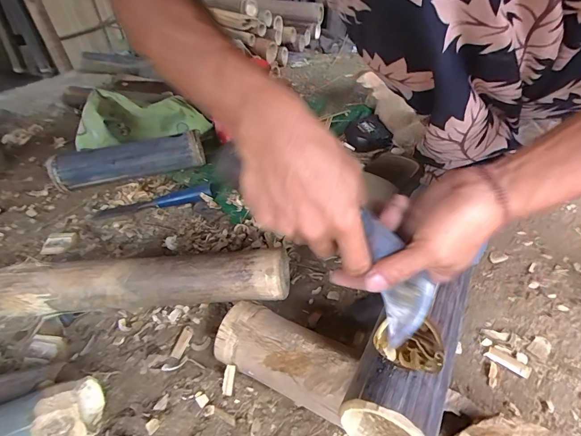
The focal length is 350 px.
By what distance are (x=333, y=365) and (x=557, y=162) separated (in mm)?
248

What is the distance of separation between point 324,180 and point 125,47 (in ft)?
4.73

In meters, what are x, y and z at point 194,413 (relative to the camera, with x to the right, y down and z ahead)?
(-0.097, 0.199, 0.361)

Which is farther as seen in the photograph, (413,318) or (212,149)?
(212,149)

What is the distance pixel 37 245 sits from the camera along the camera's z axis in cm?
57.8

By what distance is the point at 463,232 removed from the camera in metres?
0.25

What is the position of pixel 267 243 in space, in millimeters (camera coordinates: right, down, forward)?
(-34, 38, 525)

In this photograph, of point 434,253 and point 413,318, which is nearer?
point 434,253

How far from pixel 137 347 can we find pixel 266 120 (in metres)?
0.33

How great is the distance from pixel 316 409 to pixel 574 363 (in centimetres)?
27.1

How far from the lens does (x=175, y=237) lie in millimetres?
540

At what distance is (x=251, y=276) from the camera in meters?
0.41

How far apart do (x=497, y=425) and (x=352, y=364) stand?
4.87 inches

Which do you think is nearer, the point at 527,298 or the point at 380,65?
the point at 380,65

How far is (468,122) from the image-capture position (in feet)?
0.95

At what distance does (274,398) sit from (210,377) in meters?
0.07

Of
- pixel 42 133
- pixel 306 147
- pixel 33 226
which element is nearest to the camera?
pixel 306 147

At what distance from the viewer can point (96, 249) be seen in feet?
1.81

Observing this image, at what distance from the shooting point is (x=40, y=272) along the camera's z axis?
0.43 meters

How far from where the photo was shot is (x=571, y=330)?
392 mm

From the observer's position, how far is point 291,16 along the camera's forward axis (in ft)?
4.28

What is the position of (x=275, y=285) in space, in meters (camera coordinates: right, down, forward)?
(-0.017, 0.077, 0.404)

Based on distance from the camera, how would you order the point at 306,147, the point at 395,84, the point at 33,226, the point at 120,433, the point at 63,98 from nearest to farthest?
the point at 306,147 → the point at 395,84 → the point at 120,433 → the point at 33,226 → the point at 63,98
